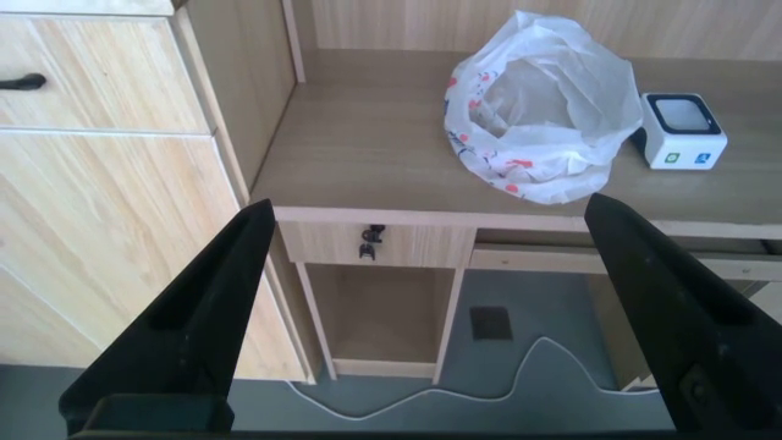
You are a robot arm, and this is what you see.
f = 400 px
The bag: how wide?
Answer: approximately 0.262 m
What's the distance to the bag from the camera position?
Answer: approximately 0.686 m
